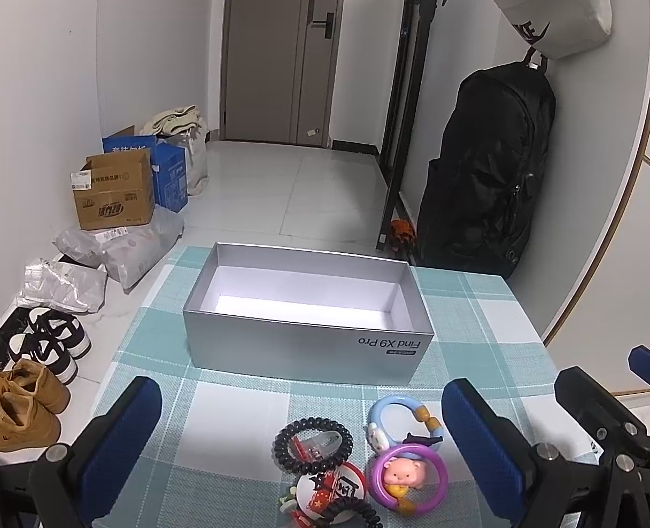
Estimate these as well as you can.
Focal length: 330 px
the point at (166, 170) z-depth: 1.136 m
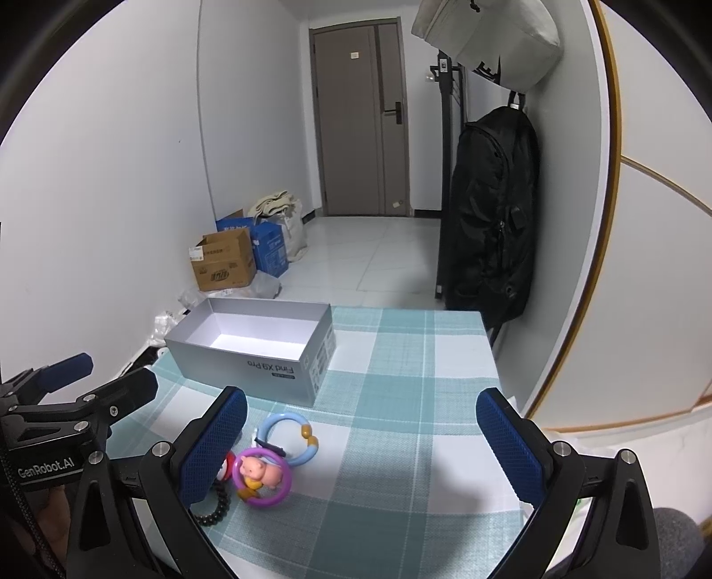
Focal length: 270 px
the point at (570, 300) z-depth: 0.309 m
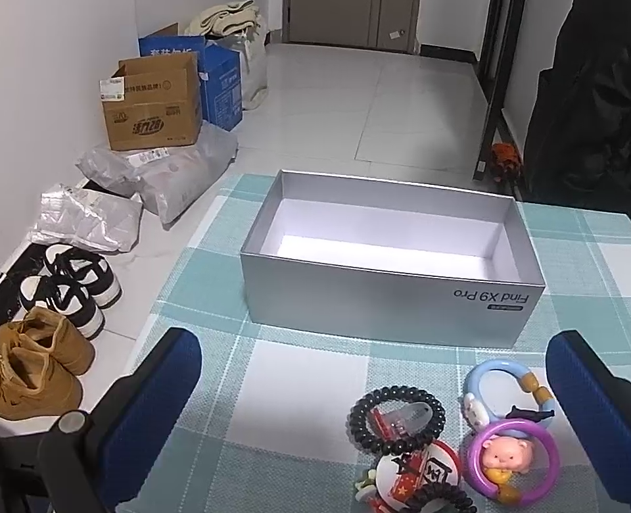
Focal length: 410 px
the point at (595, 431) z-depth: 0.068 m
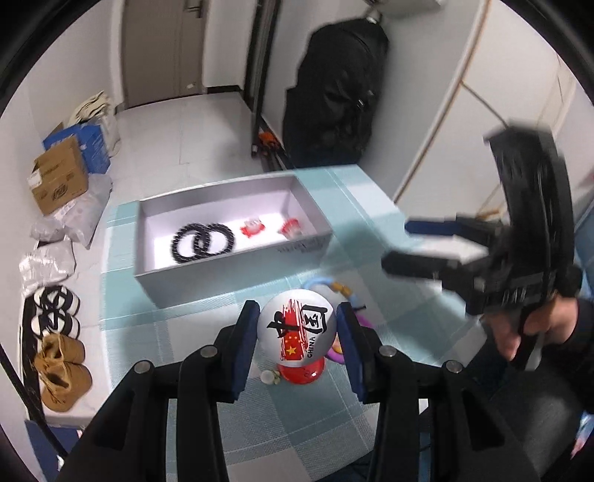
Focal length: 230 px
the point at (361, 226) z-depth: 0.312 m
